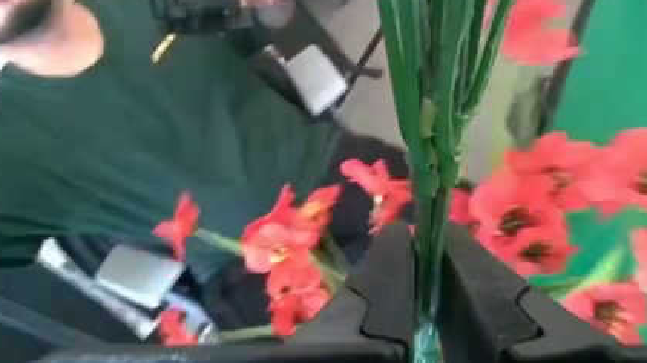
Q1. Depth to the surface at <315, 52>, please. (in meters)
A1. 1.151 m

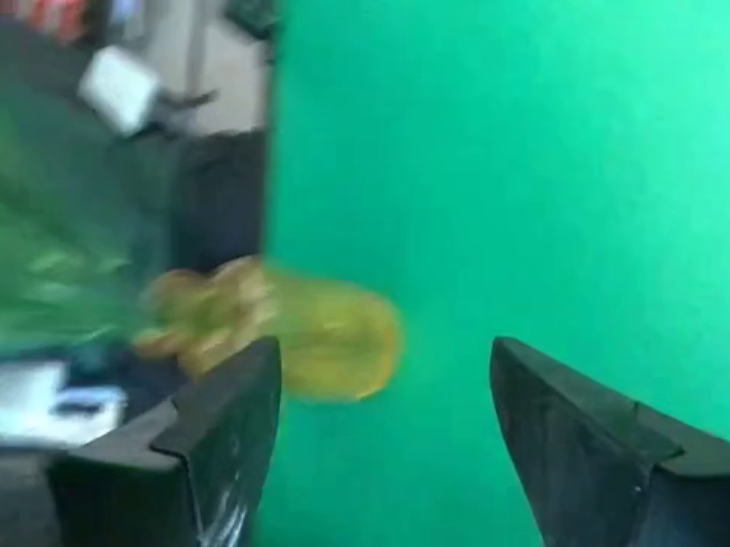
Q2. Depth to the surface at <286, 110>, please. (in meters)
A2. 0.393 m

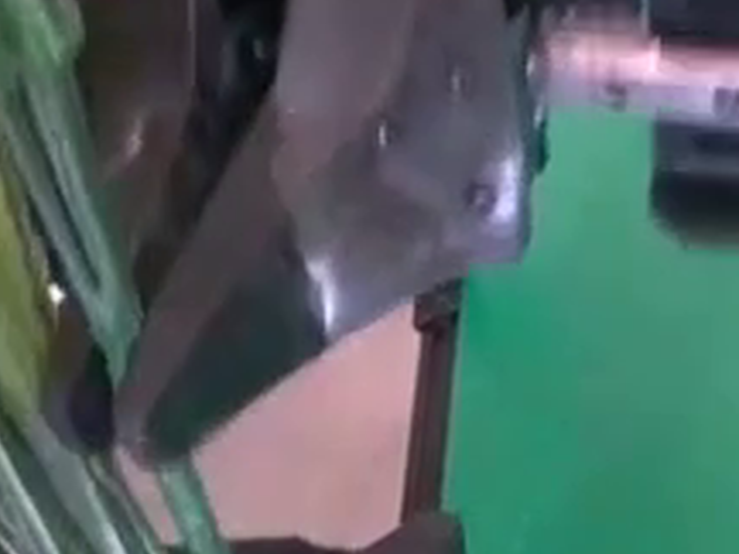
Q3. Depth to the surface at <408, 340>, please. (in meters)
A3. 0.496 m

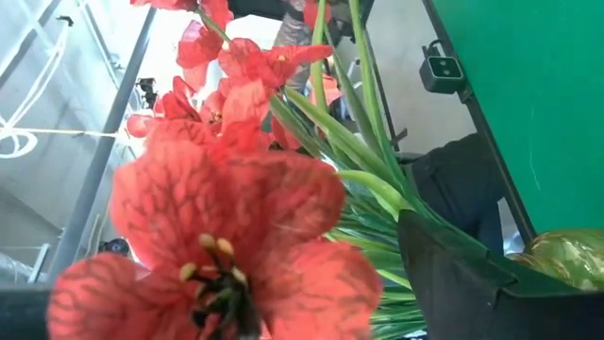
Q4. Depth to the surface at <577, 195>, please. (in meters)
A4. 0.274 m

